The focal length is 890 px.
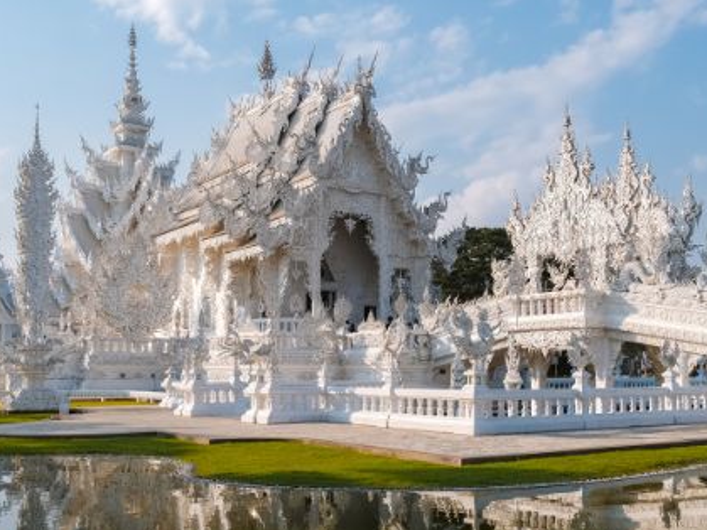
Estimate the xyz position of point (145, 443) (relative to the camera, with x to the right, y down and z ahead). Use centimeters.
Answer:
(-303, 260, 1293)

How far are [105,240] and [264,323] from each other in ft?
42.1

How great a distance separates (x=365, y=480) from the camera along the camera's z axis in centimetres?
883

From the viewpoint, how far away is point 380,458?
10642mm

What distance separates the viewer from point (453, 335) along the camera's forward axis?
1410cm

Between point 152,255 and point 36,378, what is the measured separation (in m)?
12.6

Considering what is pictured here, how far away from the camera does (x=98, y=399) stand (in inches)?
1011

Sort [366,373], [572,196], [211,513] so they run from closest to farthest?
[211,513] < [366,373] < [572,196]

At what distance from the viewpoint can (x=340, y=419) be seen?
16.1 metres

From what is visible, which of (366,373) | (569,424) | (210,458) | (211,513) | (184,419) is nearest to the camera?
(211,513)

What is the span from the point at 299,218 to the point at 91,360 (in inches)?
317

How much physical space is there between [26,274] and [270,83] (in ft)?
44.6

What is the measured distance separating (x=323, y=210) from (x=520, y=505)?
20455mm

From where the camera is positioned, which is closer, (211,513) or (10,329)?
(211,513)

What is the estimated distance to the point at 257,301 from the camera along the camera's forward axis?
28.2 metres

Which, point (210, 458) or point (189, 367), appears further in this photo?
point (189, 367)

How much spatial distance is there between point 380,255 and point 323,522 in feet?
72.8

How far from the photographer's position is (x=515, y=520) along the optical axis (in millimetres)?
6792

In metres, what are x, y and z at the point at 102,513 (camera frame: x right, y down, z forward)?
(-2.06, 2.04, 7.26)

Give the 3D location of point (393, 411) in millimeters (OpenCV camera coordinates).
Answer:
(686, 2476, 15075)

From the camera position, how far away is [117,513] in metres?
7.25

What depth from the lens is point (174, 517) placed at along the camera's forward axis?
23.1 ft
